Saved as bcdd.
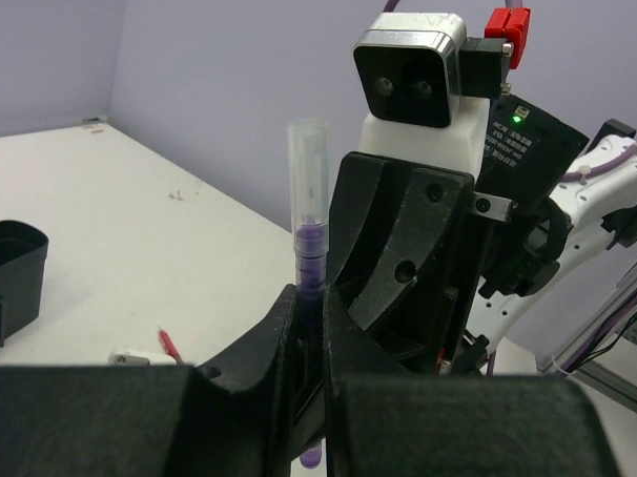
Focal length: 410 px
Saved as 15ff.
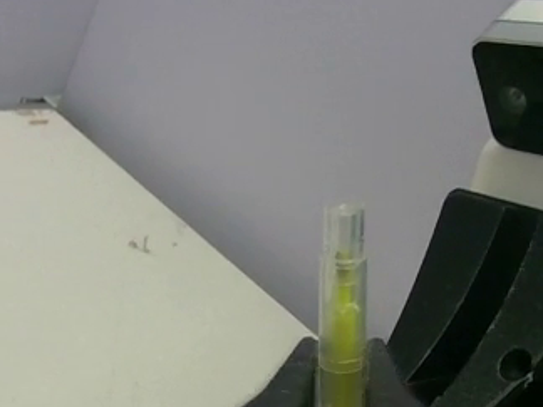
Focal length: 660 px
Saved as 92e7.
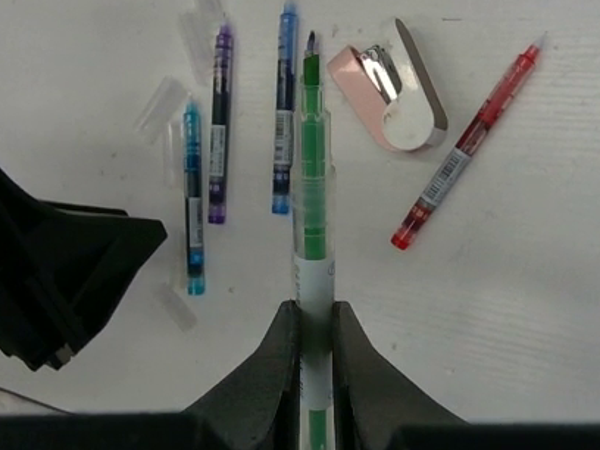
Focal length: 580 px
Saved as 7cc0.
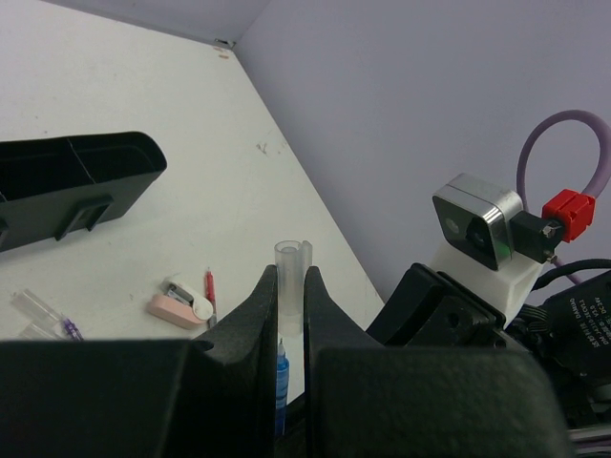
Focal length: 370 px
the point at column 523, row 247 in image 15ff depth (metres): 0.183
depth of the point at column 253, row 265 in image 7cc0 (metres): 0.551
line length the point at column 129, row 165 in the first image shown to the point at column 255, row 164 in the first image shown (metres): 0.230
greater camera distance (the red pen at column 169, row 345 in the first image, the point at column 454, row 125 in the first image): red pen at column 169, row 345 in the first image
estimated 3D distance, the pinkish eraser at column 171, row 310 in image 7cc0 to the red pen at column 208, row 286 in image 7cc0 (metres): 0.077
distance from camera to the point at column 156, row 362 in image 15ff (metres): 0.610
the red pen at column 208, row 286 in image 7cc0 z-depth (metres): 0.471
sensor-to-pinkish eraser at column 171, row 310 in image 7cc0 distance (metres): 0.399
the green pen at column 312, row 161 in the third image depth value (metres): 0.122
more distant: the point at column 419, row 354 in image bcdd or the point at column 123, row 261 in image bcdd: point at column 123, row 261 in image bcdd
